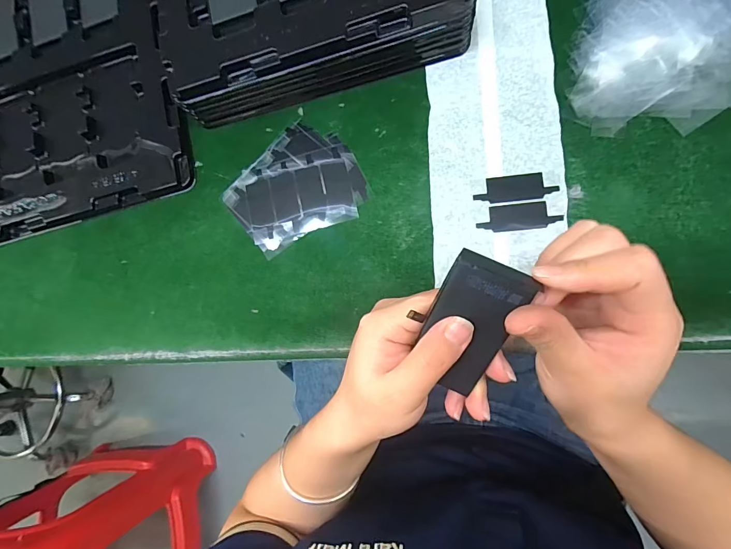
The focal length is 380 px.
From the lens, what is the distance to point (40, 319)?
32.3 cm

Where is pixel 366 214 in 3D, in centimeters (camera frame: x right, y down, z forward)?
(0.1, -4.5, 28.2)

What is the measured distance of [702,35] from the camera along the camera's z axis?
0.251 meters

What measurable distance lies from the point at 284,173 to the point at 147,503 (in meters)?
0.947

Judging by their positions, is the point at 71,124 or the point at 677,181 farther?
the point at 71,124

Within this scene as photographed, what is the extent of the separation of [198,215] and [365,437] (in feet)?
0.710

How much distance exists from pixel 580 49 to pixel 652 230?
136mm

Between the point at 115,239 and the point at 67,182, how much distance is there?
0.207ft

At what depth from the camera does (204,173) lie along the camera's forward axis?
0.310 metres

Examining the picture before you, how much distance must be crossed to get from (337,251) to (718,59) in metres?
0.286

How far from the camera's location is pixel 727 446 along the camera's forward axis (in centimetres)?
93.4

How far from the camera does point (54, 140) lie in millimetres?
331

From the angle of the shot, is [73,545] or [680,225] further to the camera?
[73,545]

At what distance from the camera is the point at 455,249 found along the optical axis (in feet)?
0.878

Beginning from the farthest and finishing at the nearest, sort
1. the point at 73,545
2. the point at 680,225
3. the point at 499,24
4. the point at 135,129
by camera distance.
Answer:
the point at 73,545 > the point at 135,129 > the point at 499,24 > the point at 680,225

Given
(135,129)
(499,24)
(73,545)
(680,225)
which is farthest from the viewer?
(73,545)

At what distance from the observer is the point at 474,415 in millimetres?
203

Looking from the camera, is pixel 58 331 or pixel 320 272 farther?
pixel 58 331

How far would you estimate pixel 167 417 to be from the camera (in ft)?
4.506

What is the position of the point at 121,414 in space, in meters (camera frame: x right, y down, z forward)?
(-0.802, 0.458, 1.239)

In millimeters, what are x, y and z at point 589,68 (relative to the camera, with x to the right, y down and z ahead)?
(157, -144, 264)

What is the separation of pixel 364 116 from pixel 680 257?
9.35 inches

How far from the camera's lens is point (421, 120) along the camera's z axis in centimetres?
28.2
